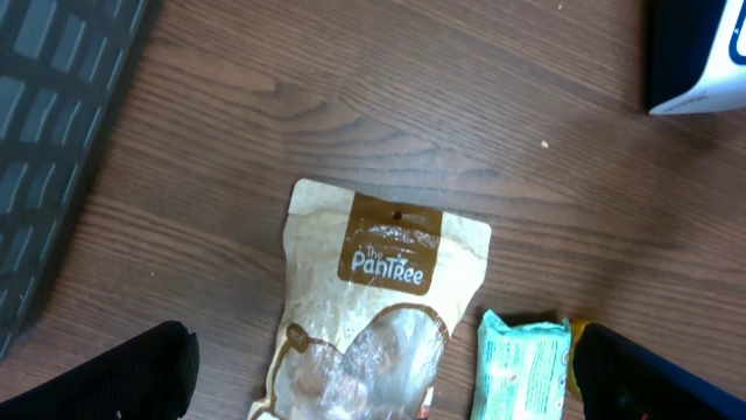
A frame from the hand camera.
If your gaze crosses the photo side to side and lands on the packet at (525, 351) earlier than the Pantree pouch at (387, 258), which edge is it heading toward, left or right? left
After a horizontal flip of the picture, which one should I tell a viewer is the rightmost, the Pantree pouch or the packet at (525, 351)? the Pantree pouch
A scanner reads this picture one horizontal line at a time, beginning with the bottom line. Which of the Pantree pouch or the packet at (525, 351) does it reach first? the packet
